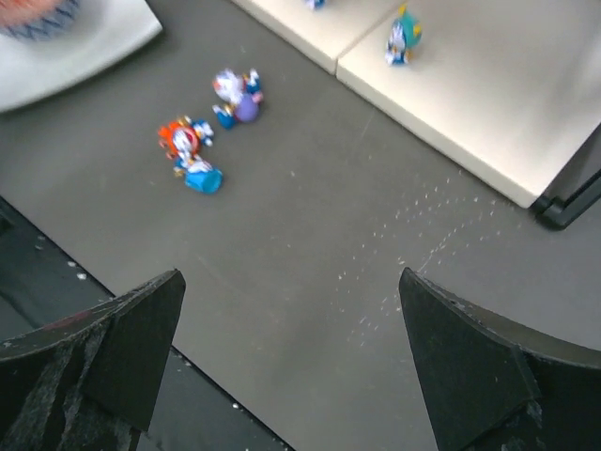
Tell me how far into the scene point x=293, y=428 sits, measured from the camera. 29 centimeters from the camera.
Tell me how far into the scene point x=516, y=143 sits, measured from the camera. 33 centimeters from the camera.
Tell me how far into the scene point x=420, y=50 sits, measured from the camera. 37 centimeters from the camera.
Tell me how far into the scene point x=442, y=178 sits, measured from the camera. 35 centimeters from the camera.
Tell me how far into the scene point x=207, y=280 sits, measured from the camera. 34 centimeters from the camera.
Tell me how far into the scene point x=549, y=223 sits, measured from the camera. 32 centimeters from the camera.
